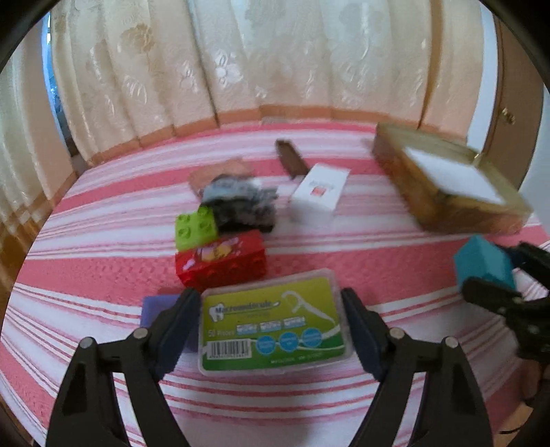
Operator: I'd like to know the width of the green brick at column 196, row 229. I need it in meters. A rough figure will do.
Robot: 0.03 m
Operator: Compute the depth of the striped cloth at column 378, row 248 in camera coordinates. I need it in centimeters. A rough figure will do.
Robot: 17 cm
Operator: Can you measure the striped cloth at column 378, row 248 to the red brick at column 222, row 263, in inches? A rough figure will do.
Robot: 5 in
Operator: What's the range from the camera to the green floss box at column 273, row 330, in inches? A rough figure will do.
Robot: 4 in
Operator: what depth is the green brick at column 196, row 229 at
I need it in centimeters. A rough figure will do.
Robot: 15 cm
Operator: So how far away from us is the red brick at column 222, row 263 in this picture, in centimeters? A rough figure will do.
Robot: 14 cm
